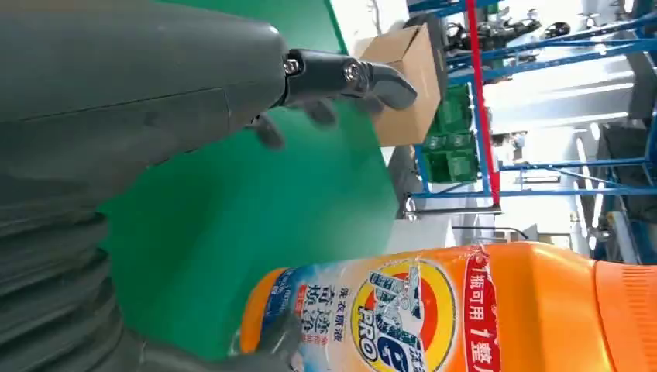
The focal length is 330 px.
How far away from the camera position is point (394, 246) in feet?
5.662

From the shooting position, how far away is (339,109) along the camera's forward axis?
705 mm

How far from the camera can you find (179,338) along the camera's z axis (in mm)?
370

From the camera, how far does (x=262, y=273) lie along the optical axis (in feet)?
1.618

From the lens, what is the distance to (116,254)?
12.38 inches
